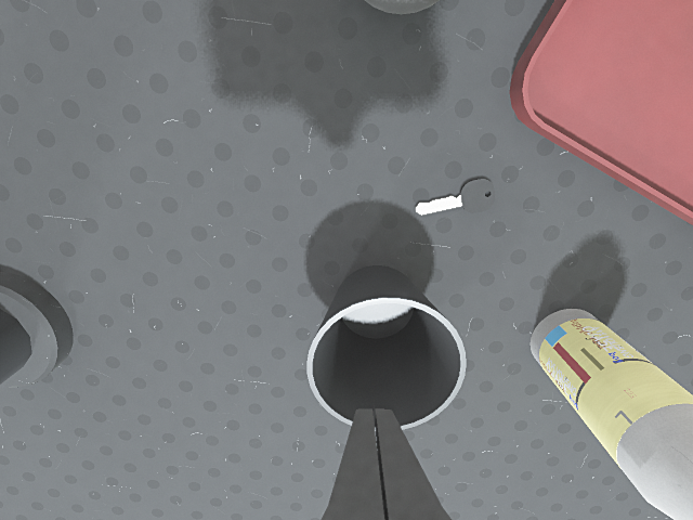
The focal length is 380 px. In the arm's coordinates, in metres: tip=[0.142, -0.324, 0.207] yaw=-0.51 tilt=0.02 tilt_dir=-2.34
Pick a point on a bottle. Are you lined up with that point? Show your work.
Bottle: pixel (623, 405)
Spot straight below the gripper: (359, 250)
Gap right in the image ≈ 0.141 m
Gap up in the image ≈ -0.054 m
Image right, in the arm's axes = (cos(yaw), sin(yaw)) = (cos(-0.51), sin(-0.51)) = (0.873, -0.488)
Image up, in the arm's axes = (-sin(yaw), cos(yaw)) = (0.488, 0.873)
Move = gap right · image right + gap up · image up = 0.141 · (0.873, -0.488) + (-0.054) · (0.488, 0.873) = (0.097, -0.116) m
Target = tip + move = (0.142, -0.324) + (0.097, -0.116) = (0.239, -0.440) m
Length of the move = √(0.097² + (-0.116)²) = 0.151 m
Lined up (within 0.02 m)? 0.151 ≥ 0.02, so no
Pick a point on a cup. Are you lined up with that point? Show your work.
Cup: pixel (384, 351)
Spot straight below the gripper: (359, 250)
Gap right in the image ≈ 0.020 m
Gap up in the image ≈ -0.071 m
Image right, in the arm's axes = (cos(yaw), sin(yaw)) = (cos(-0.51), sin(-0.51)) = (0.873, -0.488)
Image up, in the arm's axes = (-sin(yaw), cos(yaw)) = (0.488, 0.873)
Move = gap right · image right + gap up · image up = 0.020 · (0.873, -0.488) + (-0.071) · (0.488, 0.873) = (-0.017, -0.072) m
Target = tip + move = (0.142, -0.324) + (-0.017, -0.072) = (0.125, -0.396) m
Length of the move = √((-0.017)² + (-0.072)²) = 0.074 m
Lined up (within 0.02 m)? 0.074 ≥ 0.02, so no
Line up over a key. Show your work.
Key: pixel (466, 198)
Spot straight below the gripper: (359, 250)
Gap right in the image ≈ 0.071 m
Gap up in the image ≈ 0.040 m
Image right, in the arm's axes = (cos(yaw), sin(yaw)) = (cos(-0.51), sin(-0.51)) = (0.873, -0.488)
Image up, in the arm's axes = (-sin(yaw), cos(yaw)) = (0.488, 0.873)
Move = gap right · image right + gap up · image up = 0.071 · (0.873, -0.488) + 0.040 · (0.488, 0.873) = (0.082, 0.000) m
Target = tip + move = (0.142, -0.324) + (0.082, 0.000) = (0.224, -0.324) m
Length of the move = √(0.082² + 0.000²) = 0.082 m
Lined up to begin with (within 0.02 m)? 0.082 ≥ 0.02, so no
